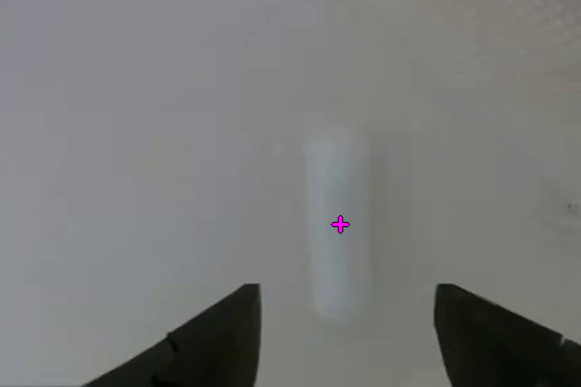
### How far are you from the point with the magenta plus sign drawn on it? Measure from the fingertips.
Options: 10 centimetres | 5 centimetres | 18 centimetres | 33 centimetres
10 centimetres

